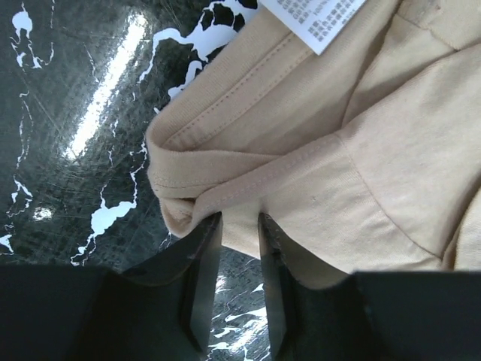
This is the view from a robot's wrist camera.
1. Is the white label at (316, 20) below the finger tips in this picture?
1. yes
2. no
2. no
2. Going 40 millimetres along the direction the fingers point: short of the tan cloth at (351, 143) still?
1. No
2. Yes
1. No
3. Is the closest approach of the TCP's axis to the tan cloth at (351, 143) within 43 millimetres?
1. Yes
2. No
2. No
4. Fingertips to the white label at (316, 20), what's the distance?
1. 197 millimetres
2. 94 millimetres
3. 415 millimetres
2. 94 millimetres
